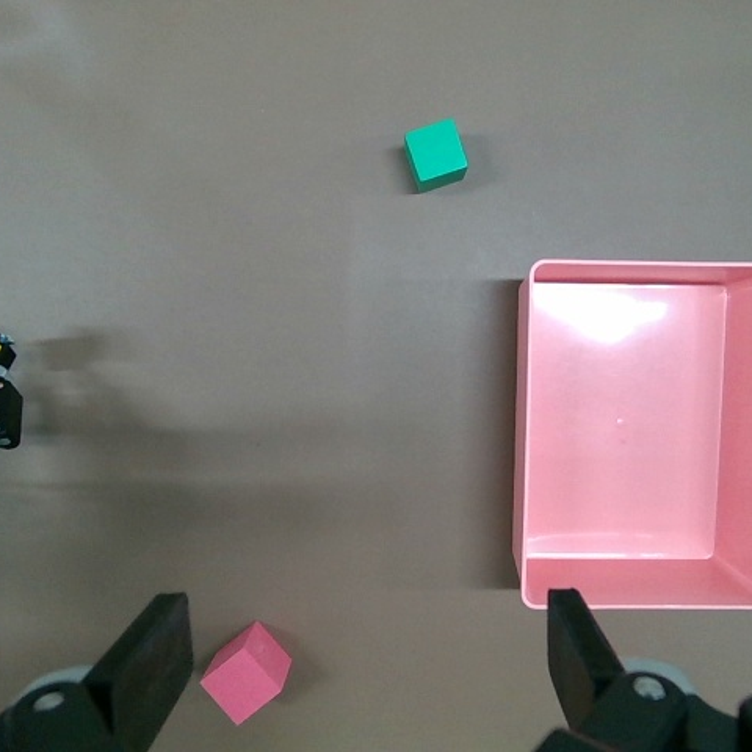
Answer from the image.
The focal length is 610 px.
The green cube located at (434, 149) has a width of 51 mm.
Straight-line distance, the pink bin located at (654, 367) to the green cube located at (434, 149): 321 mm.
